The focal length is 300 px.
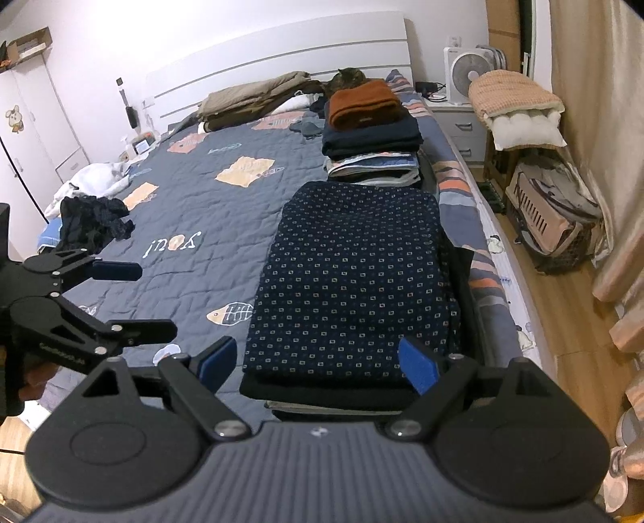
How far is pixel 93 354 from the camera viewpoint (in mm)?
112

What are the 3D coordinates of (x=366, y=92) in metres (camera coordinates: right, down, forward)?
(0.124, -0.465, 0.681)

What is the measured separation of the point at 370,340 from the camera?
0.927 feet

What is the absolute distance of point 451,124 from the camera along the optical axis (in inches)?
54.84

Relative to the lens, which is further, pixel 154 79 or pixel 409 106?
pixel 154 79

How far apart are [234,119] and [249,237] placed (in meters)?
1.074

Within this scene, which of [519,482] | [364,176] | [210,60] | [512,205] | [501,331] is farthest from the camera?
[210,60]

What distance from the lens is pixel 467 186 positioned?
0.719 metres

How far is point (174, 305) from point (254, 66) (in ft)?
5.202

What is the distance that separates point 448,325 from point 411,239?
4.31 inches

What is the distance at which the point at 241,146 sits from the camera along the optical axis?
1208 millimetres

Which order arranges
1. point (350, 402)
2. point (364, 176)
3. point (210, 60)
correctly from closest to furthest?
point (350, 402), point (364, 176), point (210, 60)

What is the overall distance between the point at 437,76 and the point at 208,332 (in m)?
1.836

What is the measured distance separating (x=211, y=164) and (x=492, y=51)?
1537 mm

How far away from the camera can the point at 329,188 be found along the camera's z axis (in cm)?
42.5

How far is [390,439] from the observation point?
0.054 meters

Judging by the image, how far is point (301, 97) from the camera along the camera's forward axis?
140.5 cm

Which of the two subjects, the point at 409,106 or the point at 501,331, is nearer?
the point at 501,331

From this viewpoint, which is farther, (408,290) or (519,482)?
(408,290)

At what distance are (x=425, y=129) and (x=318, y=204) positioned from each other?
0.872m

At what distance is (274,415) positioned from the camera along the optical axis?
385 mm

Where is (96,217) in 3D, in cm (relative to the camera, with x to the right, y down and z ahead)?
(-87.1, -20.6, 92.2)

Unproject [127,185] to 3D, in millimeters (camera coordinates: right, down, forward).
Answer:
(-979, -431, 1265)
